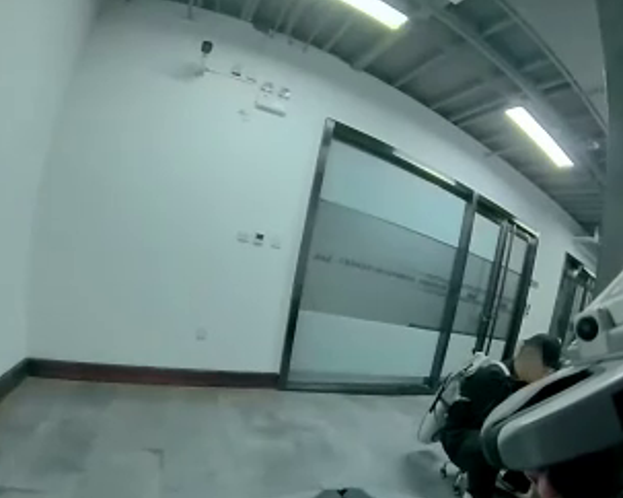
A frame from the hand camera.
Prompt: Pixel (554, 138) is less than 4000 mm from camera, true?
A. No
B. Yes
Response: B

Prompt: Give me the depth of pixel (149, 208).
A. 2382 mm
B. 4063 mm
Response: A

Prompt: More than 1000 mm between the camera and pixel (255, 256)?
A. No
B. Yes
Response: B

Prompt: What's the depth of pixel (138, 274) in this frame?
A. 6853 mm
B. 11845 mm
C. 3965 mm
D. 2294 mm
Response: D

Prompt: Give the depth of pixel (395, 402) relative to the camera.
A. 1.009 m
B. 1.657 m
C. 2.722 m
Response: C

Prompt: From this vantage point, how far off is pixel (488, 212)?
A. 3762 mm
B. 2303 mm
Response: A

